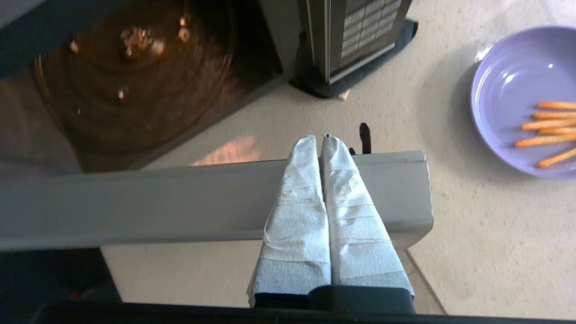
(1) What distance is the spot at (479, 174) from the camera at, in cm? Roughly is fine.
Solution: 39 centimeters
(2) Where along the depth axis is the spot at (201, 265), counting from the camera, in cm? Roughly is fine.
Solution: 41 centimeters
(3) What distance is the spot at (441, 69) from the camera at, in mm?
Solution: 404 millimeters
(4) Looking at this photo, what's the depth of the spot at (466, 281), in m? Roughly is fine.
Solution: 0.38 meters
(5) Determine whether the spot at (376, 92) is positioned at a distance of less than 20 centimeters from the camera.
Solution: no
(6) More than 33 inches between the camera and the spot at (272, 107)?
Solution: no
